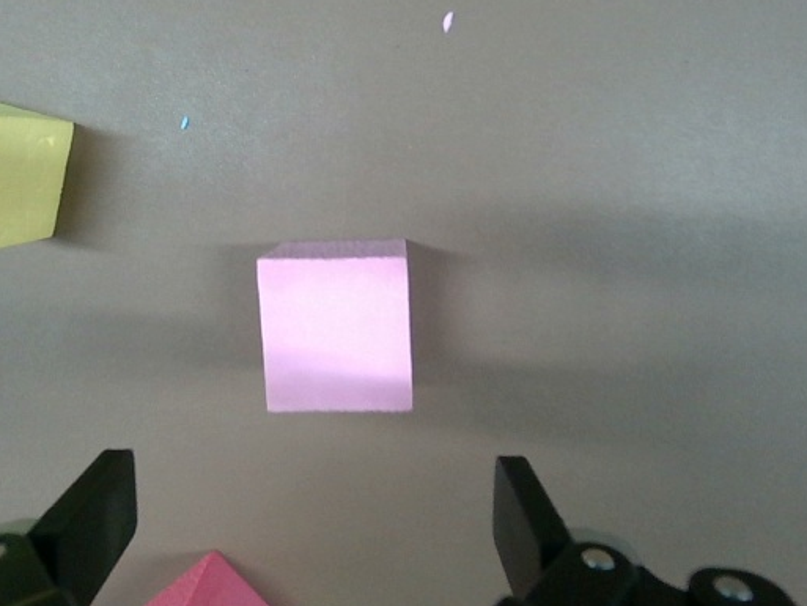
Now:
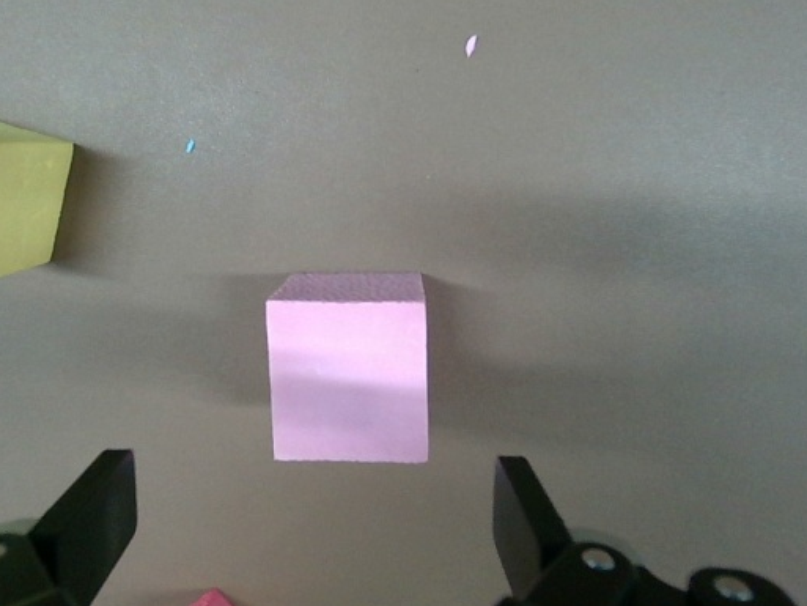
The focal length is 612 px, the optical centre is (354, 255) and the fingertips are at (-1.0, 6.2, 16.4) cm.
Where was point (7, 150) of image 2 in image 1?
[11, 123]
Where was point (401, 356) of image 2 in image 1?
[385, 309]
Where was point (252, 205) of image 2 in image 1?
[244, 178]
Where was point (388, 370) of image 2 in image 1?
[373, 322]
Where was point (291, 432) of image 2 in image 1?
[283, 382]
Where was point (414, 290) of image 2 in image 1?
[397, 248]
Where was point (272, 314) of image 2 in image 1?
[263, 271]
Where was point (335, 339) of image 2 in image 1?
[323, 293]
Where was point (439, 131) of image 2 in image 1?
[420, 103]
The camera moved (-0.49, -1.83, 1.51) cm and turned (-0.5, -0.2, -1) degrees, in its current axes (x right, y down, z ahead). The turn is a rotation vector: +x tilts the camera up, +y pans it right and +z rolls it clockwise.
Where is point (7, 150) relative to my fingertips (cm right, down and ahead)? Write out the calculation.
Same point in image 1: (11, 123)
Lens distortion: small
With the camera's turn undone = (11, 123) rotated by (0.5, 0.2, 1) degrees = (16, 112)
Shift in y = 112 - 150 = -38 px
Pixels from centre = 112 - 255 = -143 px
Depth = (focal length × move down - pixels from centre × move ahead) / shift = (612 × (-1.83) - (-143) × 1.51) / (-38) = (-1119.96 - (-215.93)) / (-38) = -904.03 / (-38) = 23.8 cm
Right of the camera = (x - centre x) × depth / focal length = (7 - 354) × 23.8 / 612 = -13.5 cm
Down from the camera = (y - centre y) × depth / focal length = (150 - 255) × 23.8 / 612 = -4.1 cm
From the fingertips = (right, down, depth) - fingertips = (-13.5, -4.1, 23.8) - (-1.0, 6.2, 16.4) = (-12.5, -10.3, 7.4) cm
Is that point where the fingertips would close? no
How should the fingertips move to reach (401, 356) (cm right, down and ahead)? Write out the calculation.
Same point in image 1: (385, 309)
Lens distortion: small
With the camera's turn undone = (385, 309) rotated by (0.5, 0.2, 1) degrees = (386, 304)
Shift in y = 304 - 356 = -52 px
Pixels from centre = 304 - 255 = 49 px
Depth = (focal length × move down - pixels from centre × move ahead) / shift = (612 × (-1.83) - 49 × 1.51) / (-52) = (-1119.96 - 73.99) / (-52) = -1193.95 / (-52) = 23.0 cm
Right of the camera = (x - centre x) × depth / focal length = (401 - 354) × 23.0 / 612 = 1.8 cm
Down from the camera = (y - centre y) × depth / focal length = (356 - 255) × 23.0 / 612 = 3.8 cm
From the fingertips = (right, down, depth) - fingertips = (1.8, 3.8, 23.0) - (-1.0, 6.2, 16.4) = (2.8, -2.4, 6.6) cm
Is that point where the fingertips would close? no
